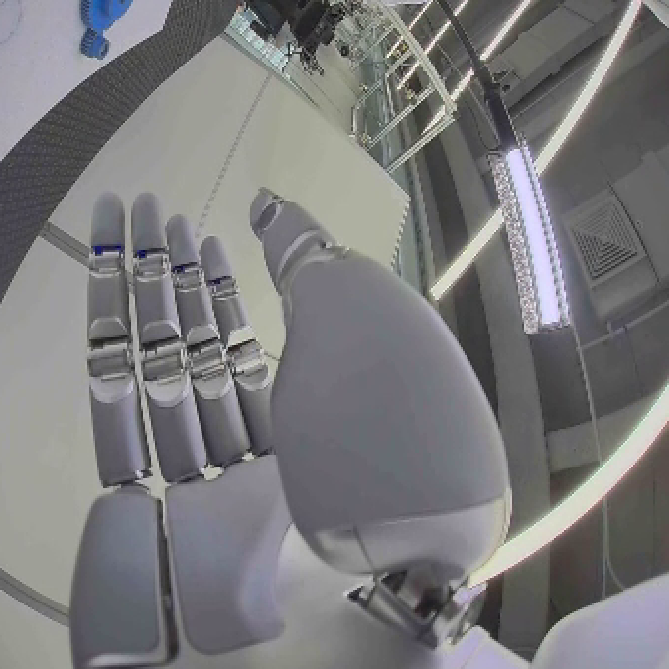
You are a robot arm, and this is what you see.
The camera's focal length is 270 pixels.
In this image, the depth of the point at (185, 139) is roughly 74.2 centimetres.
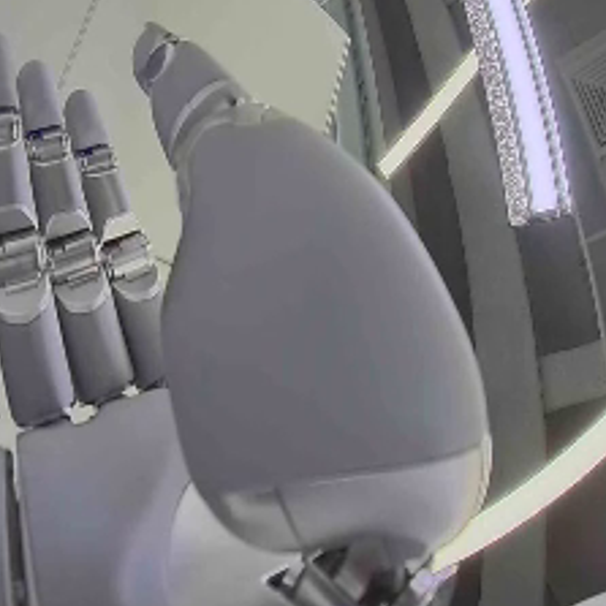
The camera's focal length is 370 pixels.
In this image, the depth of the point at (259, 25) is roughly 96.8 centimetres.
